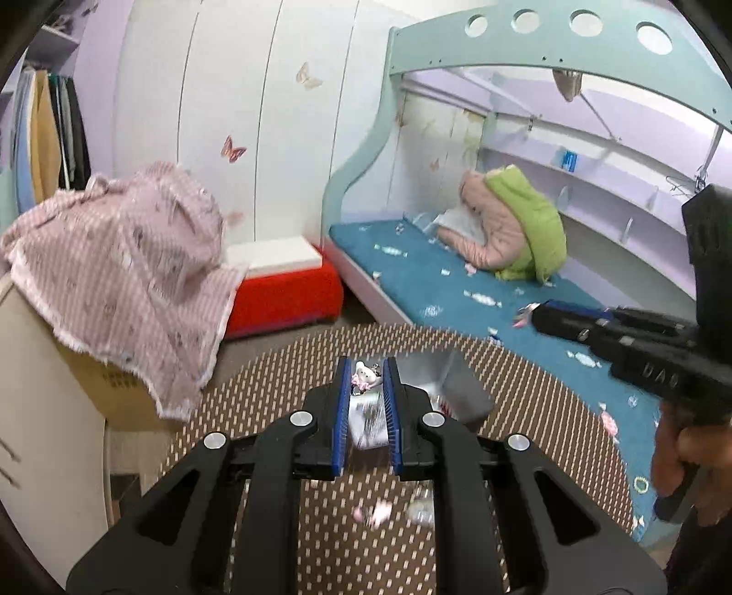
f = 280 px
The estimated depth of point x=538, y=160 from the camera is 1400 millimeters.
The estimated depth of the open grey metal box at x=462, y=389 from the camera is 286 millimeters.
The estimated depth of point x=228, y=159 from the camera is 1102 millimeters.
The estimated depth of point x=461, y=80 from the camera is 1325 millimeters.
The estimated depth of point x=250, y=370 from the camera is 323 millimeters.
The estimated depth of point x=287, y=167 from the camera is 1270 millimeters.
